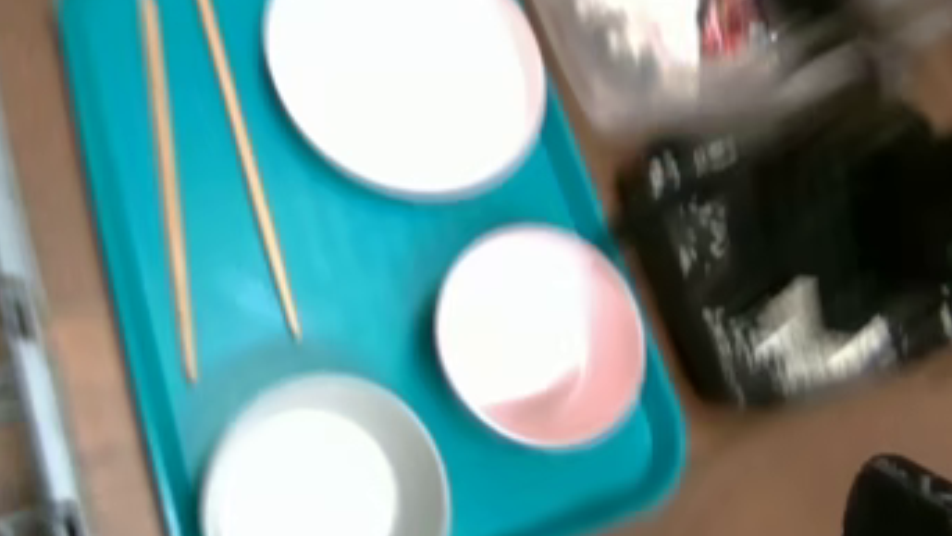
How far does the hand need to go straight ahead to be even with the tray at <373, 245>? 394 millimetres from the fingertips.
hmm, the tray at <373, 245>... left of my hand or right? Left, no doubt.
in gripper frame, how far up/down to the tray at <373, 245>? Go 208 millimetres down.
